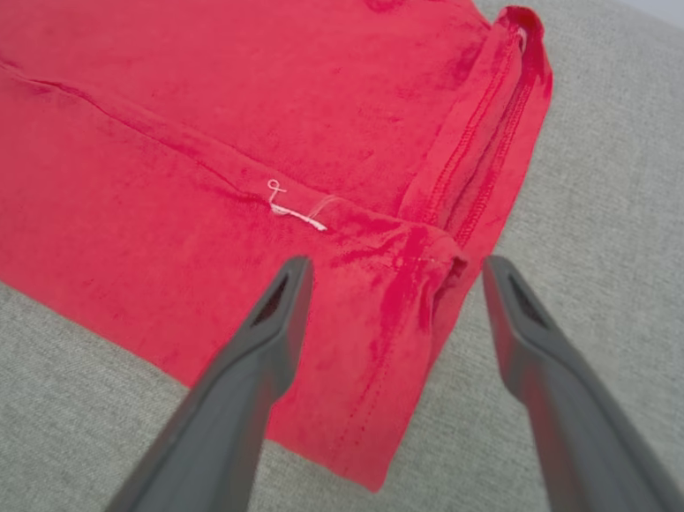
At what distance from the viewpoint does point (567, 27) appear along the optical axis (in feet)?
0.86

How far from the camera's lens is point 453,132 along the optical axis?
205 mm

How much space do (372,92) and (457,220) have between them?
0.268 feet

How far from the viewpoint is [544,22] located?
0.26 meters

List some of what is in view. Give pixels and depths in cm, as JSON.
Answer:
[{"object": "garment", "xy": [181, 107], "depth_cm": 21.1}]

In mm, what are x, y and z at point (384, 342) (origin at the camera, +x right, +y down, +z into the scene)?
(16, 32, 162)

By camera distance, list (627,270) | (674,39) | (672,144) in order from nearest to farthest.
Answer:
(627,270)
(672,144)
(674,39)

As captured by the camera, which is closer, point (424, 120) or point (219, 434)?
point (219, 434)

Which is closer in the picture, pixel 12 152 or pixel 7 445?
pixel 7 445

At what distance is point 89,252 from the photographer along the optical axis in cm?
18.3

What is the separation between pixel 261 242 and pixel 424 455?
0.342 ft

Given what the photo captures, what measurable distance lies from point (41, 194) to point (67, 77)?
64 mm

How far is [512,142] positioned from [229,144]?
136mm

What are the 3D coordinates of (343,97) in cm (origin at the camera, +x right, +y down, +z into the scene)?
(0.1, -8.0, 21.6)

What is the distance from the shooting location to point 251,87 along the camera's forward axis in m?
0.22

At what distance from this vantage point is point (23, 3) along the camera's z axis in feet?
0.78

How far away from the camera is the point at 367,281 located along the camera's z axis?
0.17 m

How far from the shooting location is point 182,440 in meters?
0.07
